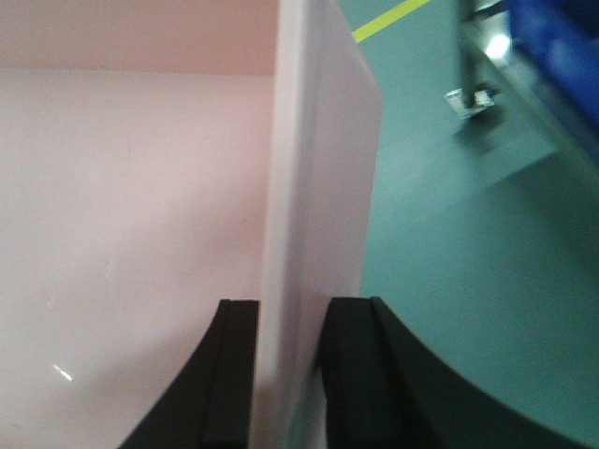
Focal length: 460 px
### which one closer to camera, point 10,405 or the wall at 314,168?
The wall at 314,168

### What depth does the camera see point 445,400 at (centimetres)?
7.2 centimetres

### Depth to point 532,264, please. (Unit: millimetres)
1111 millimetres

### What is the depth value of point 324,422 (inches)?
4.9 inches

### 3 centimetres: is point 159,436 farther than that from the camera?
Yep

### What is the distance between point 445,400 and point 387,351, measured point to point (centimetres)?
2.0 centimetres

